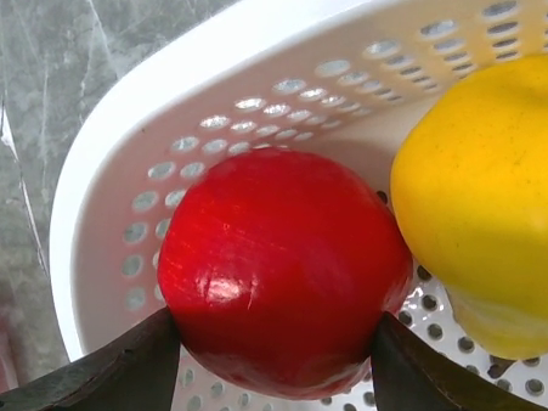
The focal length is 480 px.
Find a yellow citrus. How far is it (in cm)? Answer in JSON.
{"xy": [537, 180], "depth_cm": 9.8}
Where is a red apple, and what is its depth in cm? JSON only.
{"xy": [282, 266], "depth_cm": 12.2}
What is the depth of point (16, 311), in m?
0.305
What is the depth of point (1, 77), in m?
0.246
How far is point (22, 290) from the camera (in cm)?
29.4
